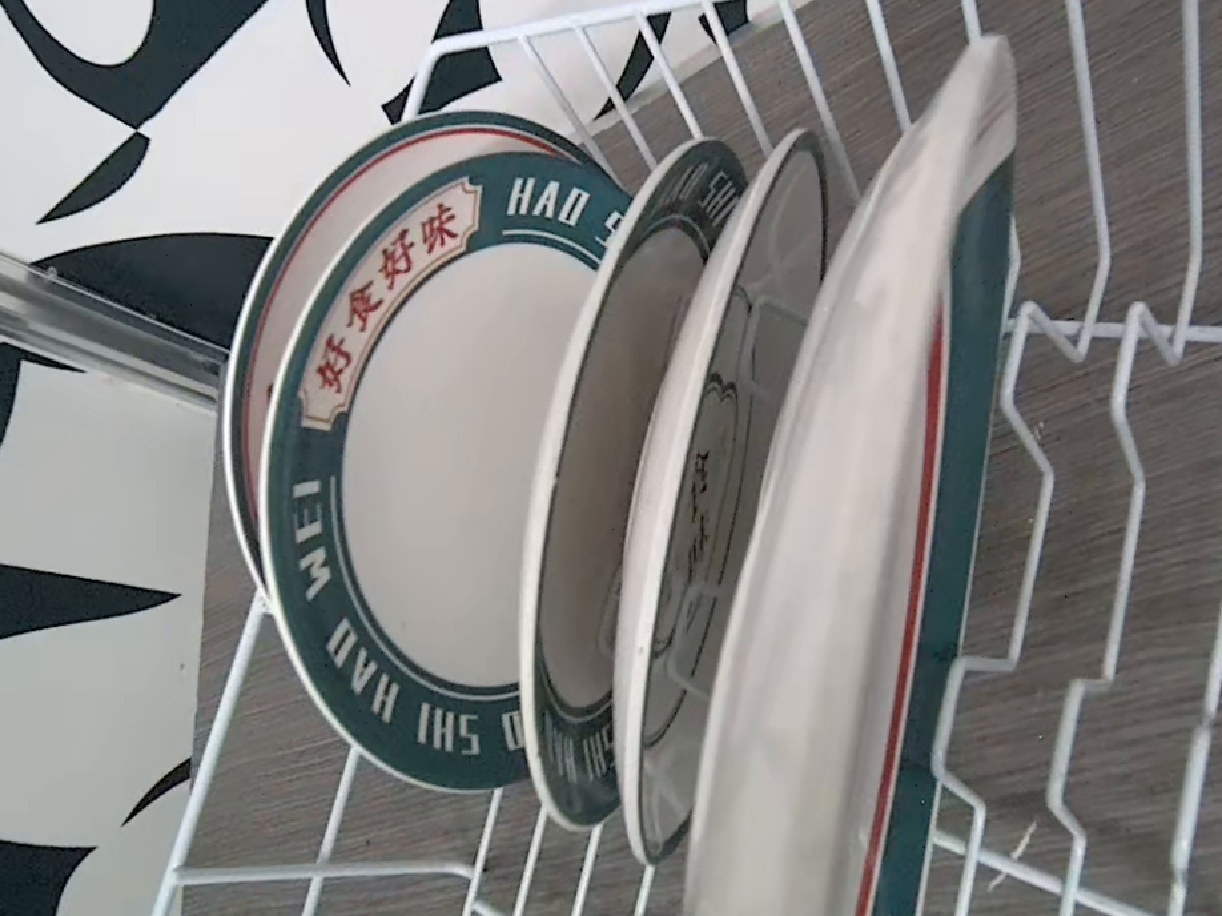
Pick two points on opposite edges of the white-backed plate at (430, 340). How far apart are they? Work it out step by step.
True span ≈ 14.8 cm
Edge pixels: (368, 755), (473, 160)
Apparent span = √((473 - 368)² + (755 - 160)²) = 604 px
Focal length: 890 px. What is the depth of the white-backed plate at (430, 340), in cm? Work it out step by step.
Distance = focal length × true span / apparent span = 890 × 14.8 / 604 = 21.8 cm
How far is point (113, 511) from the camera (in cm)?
57.2
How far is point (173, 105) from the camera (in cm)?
45.2
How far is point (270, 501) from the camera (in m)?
0.207
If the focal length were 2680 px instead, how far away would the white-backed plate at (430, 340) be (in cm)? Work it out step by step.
Distance = focal length × true span / apparent span = 2680 × 14.8 / 604 = 65.7 cm
